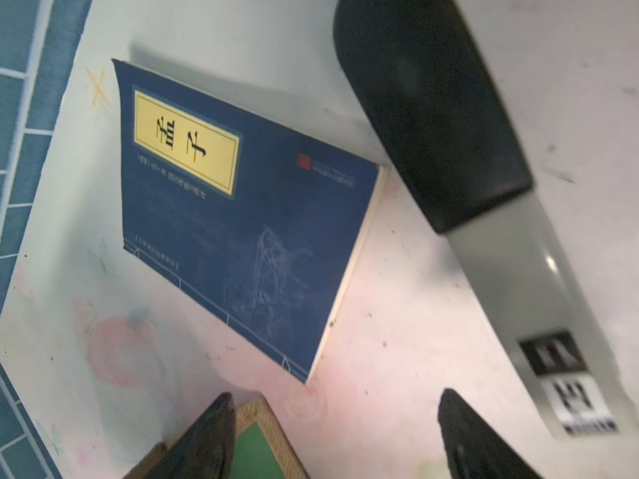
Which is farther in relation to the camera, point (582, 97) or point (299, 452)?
point (299, 452)

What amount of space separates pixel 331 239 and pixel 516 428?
116mm

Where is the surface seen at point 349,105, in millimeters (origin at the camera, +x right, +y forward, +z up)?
(14, 123, 57)

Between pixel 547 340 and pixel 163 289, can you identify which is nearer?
pixel 547 340

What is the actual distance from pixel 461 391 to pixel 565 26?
0.14 meters

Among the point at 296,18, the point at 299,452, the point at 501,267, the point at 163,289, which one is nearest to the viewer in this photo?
the point at 501,267

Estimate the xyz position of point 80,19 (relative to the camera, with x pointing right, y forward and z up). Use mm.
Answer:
(-182, 215, 156)

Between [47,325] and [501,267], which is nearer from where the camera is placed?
[501,267]

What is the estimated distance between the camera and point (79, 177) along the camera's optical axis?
256 millimetres

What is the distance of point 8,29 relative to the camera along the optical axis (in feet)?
0.69

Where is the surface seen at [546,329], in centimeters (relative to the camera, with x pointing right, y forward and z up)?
(6.2, 7.1, -2.3)

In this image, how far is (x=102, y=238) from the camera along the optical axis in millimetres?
257

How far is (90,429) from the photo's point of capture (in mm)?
387

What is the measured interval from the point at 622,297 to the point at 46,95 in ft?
1.37

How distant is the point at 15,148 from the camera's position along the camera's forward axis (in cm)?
28.0

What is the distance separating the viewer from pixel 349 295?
0.14 meters

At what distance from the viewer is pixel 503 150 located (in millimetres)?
61

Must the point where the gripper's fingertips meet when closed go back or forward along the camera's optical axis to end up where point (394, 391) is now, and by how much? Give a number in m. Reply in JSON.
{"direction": "forward", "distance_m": 0.048}

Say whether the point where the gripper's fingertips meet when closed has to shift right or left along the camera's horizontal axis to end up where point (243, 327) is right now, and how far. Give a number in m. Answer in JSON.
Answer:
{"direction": "left", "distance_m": 0.054}

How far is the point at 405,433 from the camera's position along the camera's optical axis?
14.4cm

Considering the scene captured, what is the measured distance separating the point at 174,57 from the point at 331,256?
0.492 ft

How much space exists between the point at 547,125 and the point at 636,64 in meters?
0.03

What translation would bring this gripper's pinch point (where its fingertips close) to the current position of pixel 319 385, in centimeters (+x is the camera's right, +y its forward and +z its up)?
(-0.3, 7.2, -3.3)

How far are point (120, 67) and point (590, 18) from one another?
0.762 feet

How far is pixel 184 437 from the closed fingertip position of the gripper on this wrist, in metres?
0.05

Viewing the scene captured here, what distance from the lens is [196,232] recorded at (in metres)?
0.18

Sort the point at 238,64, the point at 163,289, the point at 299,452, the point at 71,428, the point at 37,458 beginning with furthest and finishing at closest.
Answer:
the point at 37,458 > the point at 71,428 > the point at 163,289 > the point at 299,452 > the point at 238,64
